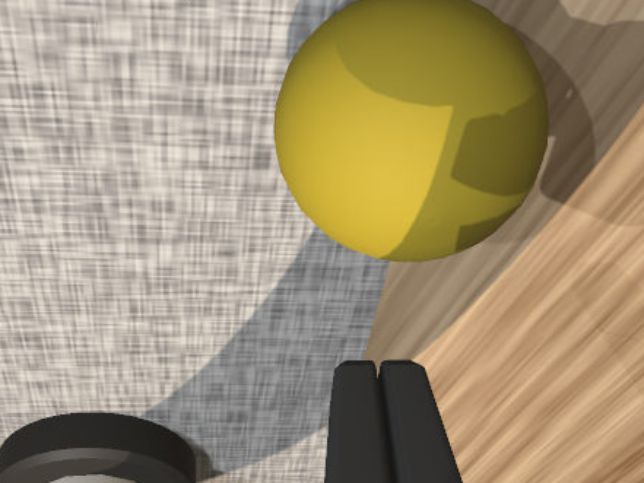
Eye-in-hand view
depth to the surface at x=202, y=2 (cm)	21.2
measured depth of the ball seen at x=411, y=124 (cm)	17.3
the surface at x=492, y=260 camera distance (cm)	29.7
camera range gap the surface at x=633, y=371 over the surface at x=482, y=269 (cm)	5.8
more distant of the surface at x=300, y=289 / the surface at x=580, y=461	surface at x=580, y=461
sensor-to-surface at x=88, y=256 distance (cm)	27.5
